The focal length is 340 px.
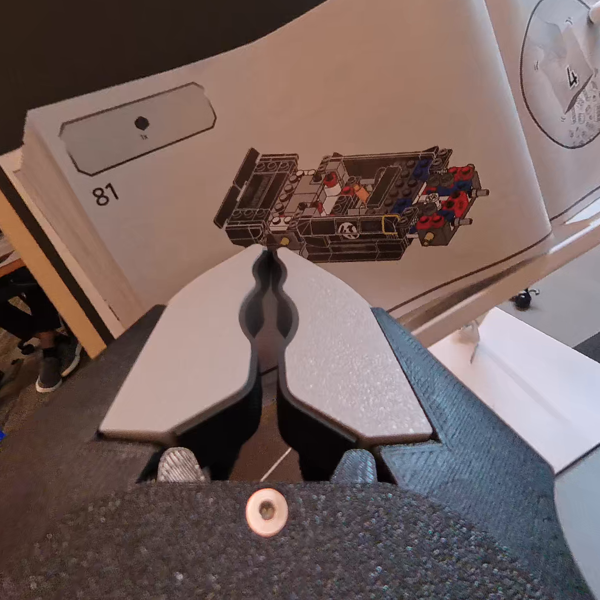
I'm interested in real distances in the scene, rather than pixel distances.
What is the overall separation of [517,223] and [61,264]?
18.3 cm

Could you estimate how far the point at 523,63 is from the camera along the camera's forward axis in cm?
14.9

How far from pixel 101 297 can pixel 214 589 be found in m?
0.11

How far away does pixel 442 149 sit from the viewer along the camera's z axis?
5.33 inches

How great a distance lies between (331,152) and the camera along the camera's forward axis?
0.13 meters

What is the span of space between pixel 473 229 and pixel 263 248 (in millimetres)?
90

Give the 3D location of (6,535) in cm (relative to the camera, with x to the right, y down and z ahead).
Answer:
(-4.2, 3.4, 4.9)

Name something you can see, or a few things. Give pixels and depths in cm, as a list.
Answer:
- white stand (527, 376): 29.6 cm
- open instruction booklet (307, 115): 12.2 cm

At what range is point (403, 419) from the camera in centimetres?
7.0

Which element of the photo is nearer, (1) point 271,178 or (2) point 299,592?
(2) point 299,592

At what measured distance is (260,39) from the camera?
11.5 cm

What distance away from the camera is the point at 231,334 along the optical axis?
0.09m

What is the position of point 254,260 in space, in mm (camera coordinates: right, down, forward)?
(-16, -14, 112)

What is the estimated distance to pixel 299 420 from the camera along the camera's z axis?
7.1 cm

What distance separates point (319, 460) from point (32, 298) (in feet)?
6.92

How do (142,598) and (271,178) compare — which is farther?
(271,178)

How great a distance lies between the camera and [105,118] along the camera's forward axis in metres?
0.11

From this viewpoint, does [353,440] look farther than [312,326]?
No
